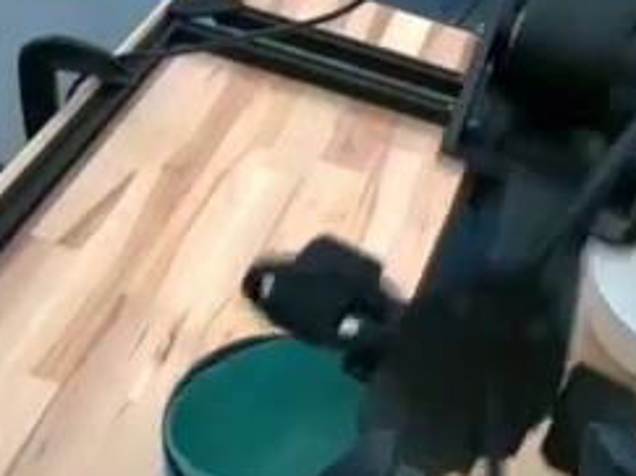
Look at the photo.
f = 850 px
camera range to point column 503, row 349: 28.1 cm
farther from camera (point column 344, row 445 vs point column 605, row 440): point column 344, row 445
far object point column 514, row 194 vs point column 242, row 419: point column 242, row 419
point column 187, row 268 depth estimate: 68.0 cm
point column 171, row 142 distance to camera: 78.6 cm
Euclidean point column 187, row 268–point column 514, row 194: 42.6 cm
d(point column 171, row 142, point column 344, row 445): 38.0 cm
